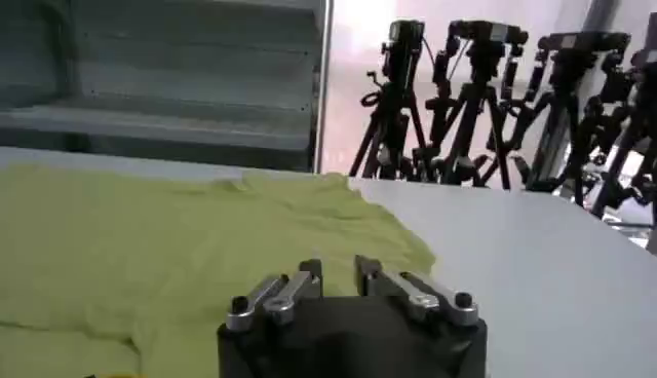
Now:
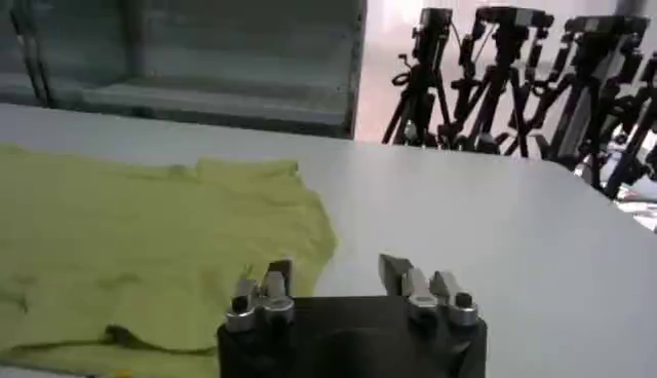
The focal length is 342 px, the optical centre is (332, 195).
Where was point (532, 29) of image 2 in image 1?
[507, 45]
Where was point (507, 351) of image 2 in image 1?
out of view
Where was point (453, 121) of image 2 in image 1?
[429, 144]
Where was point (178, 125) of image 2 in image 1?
[82, 158]
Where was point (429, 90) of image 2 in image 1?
[402, 111]
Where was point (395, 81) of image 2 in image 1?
[365, 101]
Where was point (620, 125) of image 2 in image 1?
[598, 146]
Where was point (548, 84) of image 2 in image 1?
[525, 104]
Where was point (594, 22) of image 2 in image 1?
[571, 39]
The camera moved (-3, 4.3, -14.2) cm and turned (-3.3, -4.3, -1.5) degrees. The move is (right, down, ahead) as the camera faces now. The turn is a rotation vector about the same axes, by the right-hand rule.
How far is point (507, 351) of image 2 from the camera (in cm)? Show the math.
Match in image 1: out of view, so can't triangulate
Depth by eye ≈ 25.6 cm
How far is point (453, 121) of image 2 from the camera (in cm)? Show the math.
Match in image 1: (429, 144)
Lens distortion: small
Without the rotation = (429, 144) rotated by (3.3, 4.3, 1.5) degrees = (460, 125)
Parallax in x = 460 - 453 = 7 px, too small to triangulate
Depth by eye ≈ 120.8 cm
